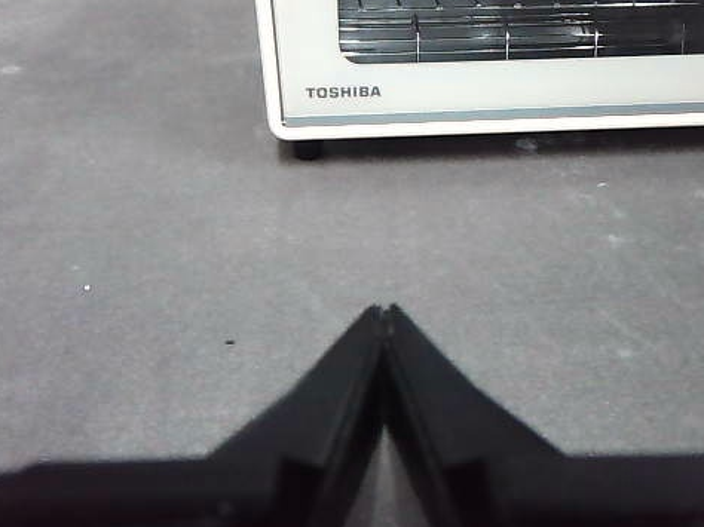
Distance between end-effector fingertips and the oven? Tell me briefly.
Distance from the fingertips to the oven: 11.8 in.
